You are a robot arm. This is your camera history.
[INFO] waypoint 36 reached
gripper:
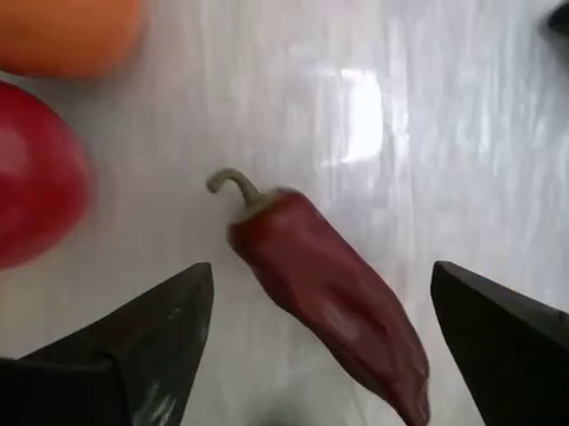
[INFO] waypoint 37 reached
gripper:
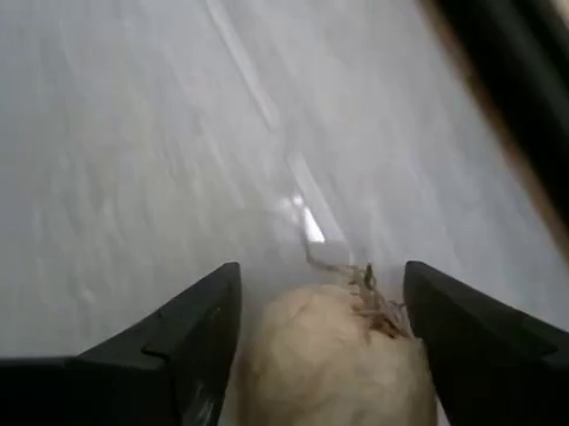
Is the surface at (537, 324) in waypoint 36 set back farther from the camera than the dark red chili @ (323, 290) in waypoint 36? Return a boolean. false
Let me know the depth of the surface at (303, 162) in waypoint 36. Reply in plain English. Looks like 19.6 cm.
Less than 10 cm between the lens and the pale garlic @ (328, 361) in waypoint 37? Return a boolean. true
